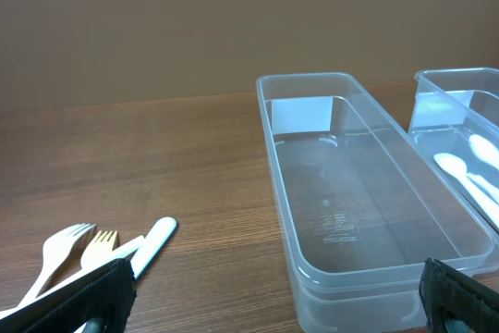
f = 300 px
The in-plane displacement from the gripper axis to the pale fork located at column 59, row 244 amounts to 211 millimetres left and 121 millimetres down.
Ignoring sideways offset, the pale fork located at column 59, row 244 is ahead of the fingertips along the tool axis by 153 millimetres.
